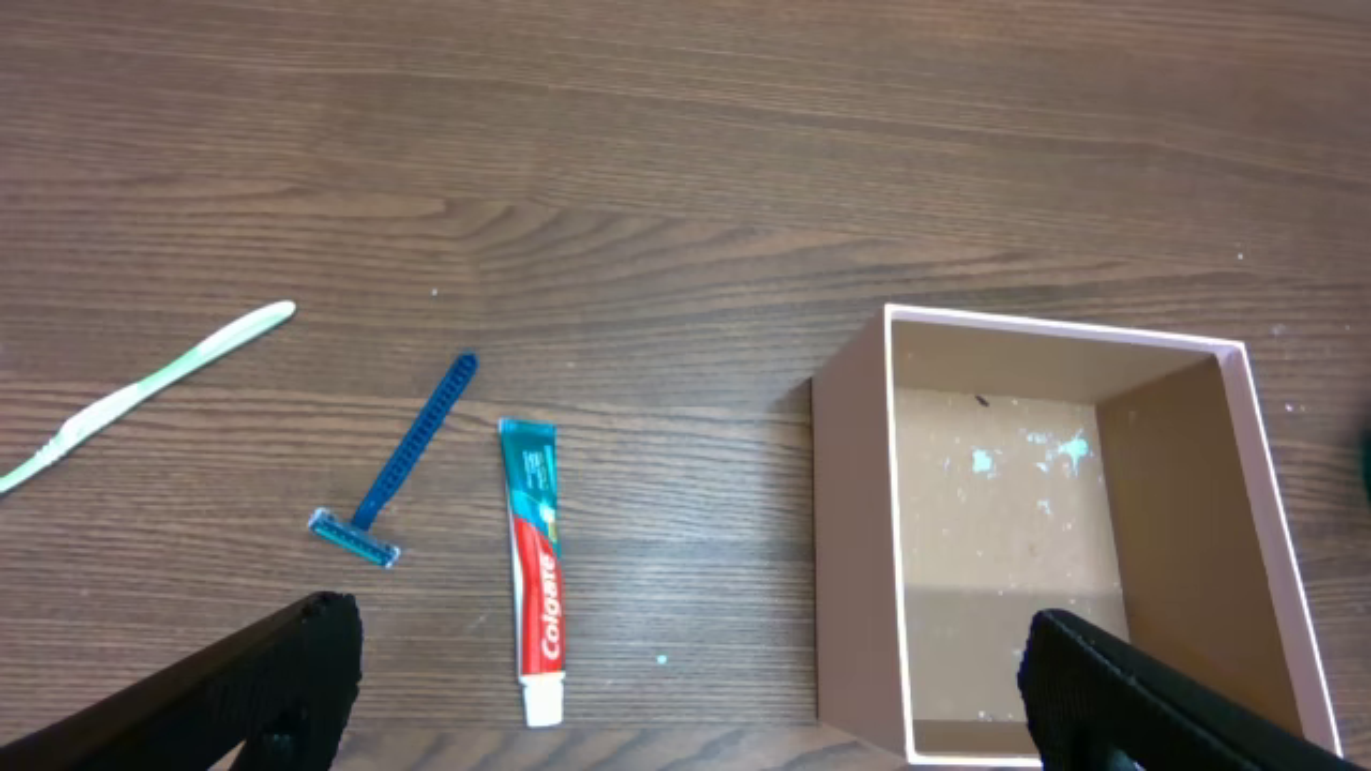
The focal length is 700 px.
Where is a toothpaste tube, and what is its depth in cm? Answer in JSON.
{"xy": [525, 437], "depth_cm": 35.4}
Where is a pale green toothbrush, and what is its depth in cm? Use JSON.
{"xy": [264, 320], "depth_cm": 36.3}
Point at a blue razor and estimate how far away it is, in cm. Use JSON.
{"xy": [339, 532], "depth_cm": 33.4}
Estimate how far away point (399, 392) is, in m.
0.365
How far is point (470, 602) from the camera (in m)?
0.340
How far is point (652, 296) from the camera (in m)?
0.406
